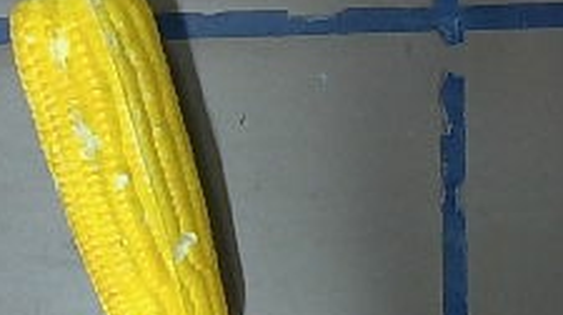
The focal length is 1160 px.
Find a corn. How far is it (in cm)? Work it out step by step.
Position in the image: (83, 38)
Edges: (72, 232), (202, 192)
Span in pixels = √((202 - 72)² + (232 - 192)²) = 136 px
True span ≈ 4.8 cm
Depth = focal length × true span / span in pixels = 1160 × 4.8 / 136 = 40.9 cm
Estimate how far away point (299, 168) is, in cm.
46.3
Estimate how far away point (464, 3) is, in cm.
45.7
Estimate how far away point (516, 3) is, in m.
0.459
